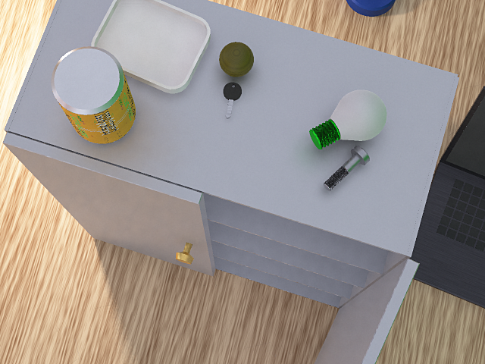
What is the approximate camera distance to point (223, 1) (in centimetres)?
164.3

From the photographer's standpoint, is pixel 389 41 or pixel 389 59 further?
pixel 389 41

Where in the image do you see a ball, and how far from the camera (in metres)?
(236, 59), 0.912 metres

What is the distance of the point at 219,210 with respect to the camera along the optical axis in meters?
1.06

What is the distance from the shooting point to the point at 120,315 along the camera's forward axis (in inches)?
58.65

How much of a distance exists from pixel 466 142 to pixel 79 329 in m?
0.78

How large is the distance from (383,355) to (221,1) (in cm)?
75.5

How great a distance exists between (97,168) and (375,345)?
36.2cm

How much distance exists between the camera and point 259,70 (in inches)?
37.39

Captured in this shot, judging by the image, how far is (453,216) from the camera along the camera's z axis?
1527 millimetres

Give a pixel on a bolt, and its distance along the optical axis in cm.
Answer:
(347, 167), 90.5 cm

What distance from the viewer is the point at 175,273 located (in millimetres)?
1509

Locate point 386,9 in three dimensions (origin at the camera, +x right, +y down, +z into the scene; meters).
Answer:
(0.284, -0.340, 1.618)

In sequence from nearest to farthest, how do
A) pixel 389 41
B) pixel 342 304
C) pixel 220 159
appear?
pixel 220 159 < pixel 342 304 < pixel 389 41

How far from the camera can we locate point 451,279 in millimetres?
1499

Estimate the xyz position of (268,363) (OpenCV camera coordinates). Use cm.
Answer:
(4.7, 32.6, 147.2)

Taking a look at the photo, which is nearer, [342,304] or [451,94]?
[451,94]

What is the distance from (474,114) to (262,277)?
1.564 feet

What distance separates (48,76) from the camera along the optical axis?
0.95 meters
